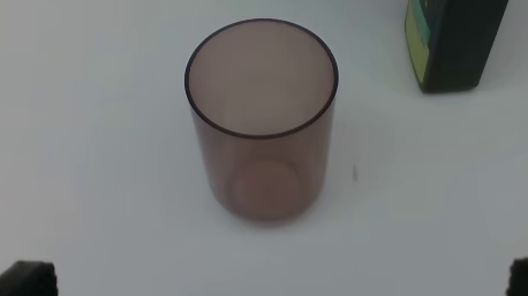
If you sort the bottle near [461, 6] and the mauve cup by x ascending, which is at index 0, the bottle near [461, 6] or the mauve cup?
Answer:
the mauve cup
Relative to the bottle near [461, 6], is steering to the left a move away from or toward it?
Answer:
away from
